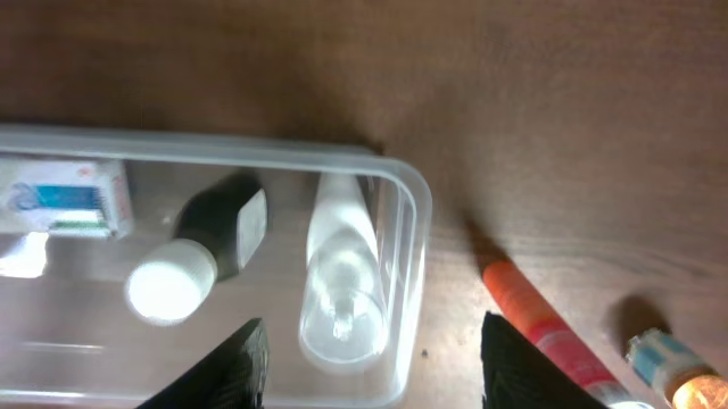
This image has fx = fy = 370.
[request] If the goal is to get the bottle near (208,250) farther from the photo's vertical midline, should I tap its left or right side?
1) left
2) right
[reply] 2) right
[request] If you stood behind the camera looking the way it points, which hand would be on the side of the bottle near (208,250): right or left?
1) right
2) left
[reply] 2) left
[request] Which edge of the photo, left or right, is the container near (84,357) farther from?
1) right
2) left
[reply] 1) right
